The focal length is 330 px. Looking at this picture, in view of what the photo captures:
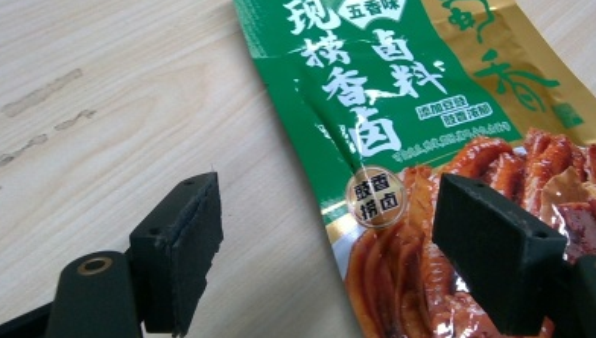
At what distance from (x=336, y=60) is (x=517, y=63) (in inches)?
3.94

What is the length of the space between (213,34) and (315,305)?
0.151m

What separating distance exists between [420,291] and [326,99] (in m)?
0.092

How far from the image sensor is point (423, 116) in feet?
0.503

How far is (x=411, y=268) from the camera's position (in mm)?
126

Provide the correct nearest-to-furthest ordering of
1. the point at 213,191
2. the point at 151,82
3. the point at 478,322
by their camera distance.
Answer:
the point at 213,191, the point at 478,322, the point at 151,82

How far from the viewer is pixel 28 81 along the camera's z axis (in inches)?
6.53

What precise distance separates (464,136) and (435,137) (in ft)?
0.044

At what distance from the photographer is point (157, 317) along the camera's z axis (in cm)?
6.7

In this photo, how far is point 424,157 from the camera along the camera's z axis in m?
0.145

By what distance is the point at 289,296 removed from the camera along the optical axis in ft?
0.430

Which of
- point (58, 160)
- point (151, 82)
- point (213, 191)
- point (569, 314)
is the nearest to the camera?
point (569, 314)

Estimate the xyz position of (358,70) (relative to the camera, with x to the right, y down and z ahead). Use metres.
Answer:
(0.030, -0.049, 0.166)

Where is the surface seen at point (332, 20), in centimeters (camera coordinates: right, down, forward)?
(1.9, -8.1, 18.0)

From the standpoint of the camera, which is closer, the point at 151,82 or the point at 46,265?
the point at 46,265

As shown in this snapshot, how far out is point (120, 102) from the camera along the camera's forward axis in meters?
0.164

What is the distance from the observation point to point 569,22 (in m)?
0.205

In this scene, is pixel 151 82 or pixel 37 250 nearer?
pixel 37 250

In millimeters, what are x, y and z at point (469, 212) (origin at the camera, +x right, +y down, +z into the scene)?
(44, 11, 83)

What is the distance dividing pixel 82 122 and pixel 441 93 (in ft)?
0.569

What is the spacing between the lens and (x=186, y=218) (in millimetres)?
73

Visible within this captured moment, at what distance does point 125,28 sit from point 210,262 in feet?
0.522
